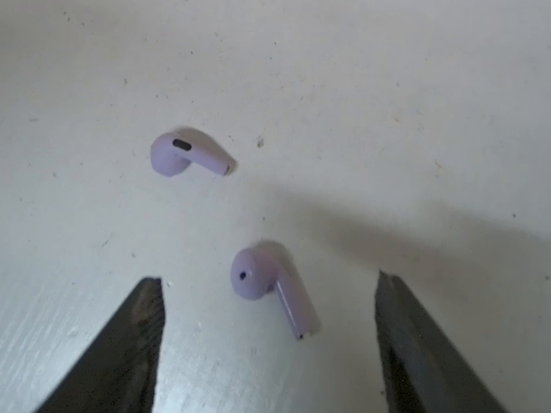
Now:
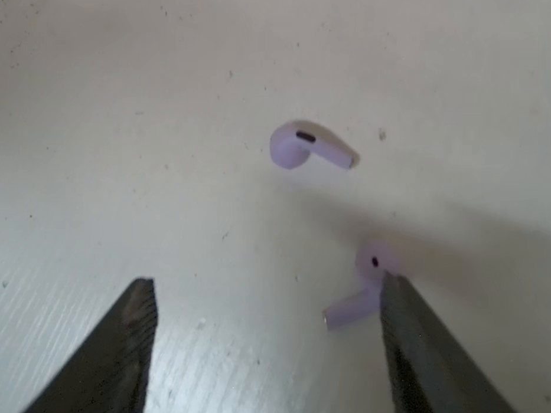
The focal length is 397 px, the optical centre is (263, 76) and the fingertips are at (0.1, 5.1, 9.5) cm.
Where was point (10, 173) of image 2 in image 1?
out of view
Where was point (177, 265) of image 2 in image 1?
[56, 274]
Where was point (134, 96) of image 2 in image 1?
[30, 103]
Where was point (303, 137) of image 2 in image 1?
[180, 145]
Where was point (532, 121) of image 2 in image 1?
[397, 128]
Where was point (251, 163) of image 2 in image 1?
[136, 171]
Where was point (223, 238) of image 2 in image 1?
[103, 246]
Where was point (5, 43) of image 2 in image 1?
out of view
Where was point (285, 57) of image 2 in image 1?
[177, 65]
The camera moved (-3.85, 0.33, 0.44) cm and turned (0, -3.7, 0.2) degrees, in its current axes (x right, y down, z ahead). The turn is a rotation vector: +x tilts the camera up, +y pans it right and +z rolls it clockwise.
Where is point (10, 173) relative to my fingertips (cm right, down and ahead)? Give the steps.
Match in image 1: out of view, so can't triangulate
Depth ~ 20.6 cm
Right of the camera ~ -13.1 cm
Down from the camera ~ 4.7 cm
Offset = (right, down, depth) - fingertips = (-13.1, 4.7, 20.6) - (0.1, 5.1, 9.5) = (-13.2, -0.4, 11.1) cm
Between the fingers? no
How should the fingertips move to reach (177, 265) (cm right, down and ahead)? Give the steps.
Match in image 1: (56, 274)
Lens distortion: small
With the camera's turn undone = (56, 274) rotated by (0, 3.7, -0.2) degrees = (88, 269)
Parallax in x = 88 - 177 = -89 px
Pixels from centre = 88 - 263 = -175 px
Depth = (focal length * move right - pixels from centre * move ahead) / parallax = (397 * (-3.85) - (-175) * 0.44) / (-89) = (-1528.45 - (-77)) / (-89) = -1451.45 / (-89) = 16.3 cm
Right of the camera ~ -3.5 cm
Down from the camera ~ 7.3 cm
Offset = (right, down, depth) - fingertips = (-3.5, 7.3, 16.3) - (0.1, 5.1, 9.5) = (-3.6, 2.2, 6.8) cm
Between the fingers? no
